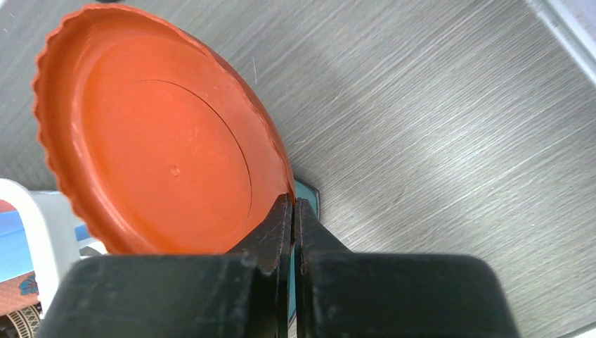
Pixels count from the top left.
Pixel x=313, y=161 — depth?
Approx. 327 mm
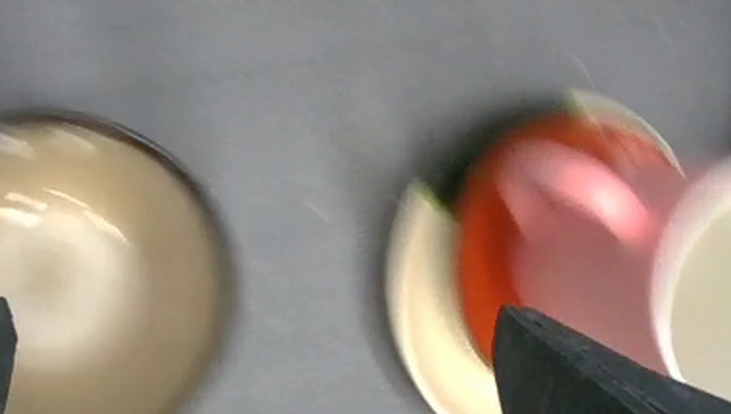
Pixel x=58, y=397 — depth?
Approx. 246 mm
